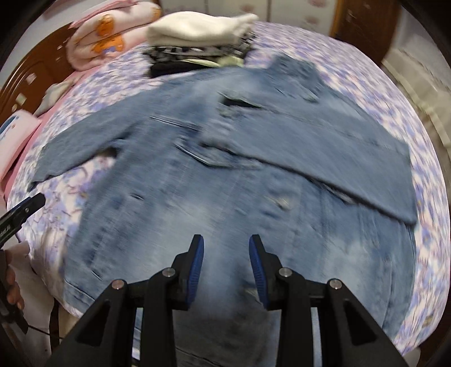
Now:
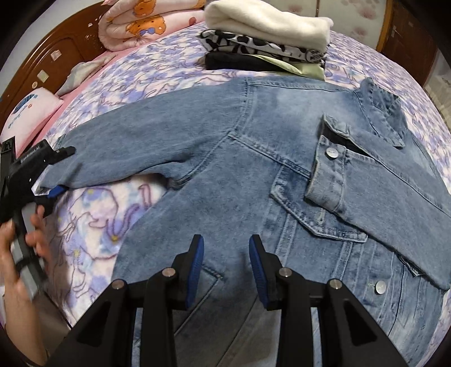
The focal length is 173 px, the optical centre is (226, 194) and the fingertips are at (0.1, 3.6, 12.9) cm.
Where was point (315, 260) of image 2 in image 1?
[210, 182]
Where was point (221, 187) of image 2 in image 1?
[144, 146]
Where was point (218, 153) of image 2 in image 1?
[143, 127]
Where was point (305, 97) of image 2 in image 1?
[216, 82]
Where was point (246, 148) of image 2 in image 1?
[161, 121]
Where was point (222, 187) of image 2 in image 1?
[145, 146]
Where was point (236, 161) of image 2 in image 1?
[154, 130]
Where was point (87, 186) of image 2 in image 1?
[67, 170]
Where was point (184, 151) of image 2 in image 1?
[124, 131]
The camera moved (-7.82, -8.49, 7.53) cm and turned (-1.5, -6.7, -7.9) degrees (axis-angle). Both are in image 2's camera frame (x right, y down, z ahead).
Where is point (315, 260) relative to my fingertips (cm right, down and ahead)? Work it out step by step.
Same point in image 1: (210, 182)
Lens distortion: too large to triangulate
Depth by eye: about 14.0 cm
Right of the camera: about 8.5 cm
Down from the camera: about 6.3 cm
From the fingertips = (right, down, depth) - fingertips = (8.5, 6.3, 14.0) - (0.1, 3.6, 12.9) = (8.4, 2.7, 1.1) cm
Between the fingers? no
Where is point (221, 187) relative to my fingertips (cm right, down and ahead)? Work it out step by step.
Same point in image 1: (144, 146)
Lens distortion: too large to triangulate
Depth by eye: about 16.5 cm
Right of the camera = (x - centre x) * depth / focal length = (221 - 226) * 16.5 / 173 = -0.5 cm
Down from the camera = (y - centre y) * depth / focal length = (187 - 194) * 16.5 / 173 = -0.7 cm
From the fingertips = (right, down, depth) - fingertips = (-0.5, -0.7, 16.5) - (0.1, 3.6, 12.9) = (-0.6, -4.3, 3.6) cm
Between the fingers? no
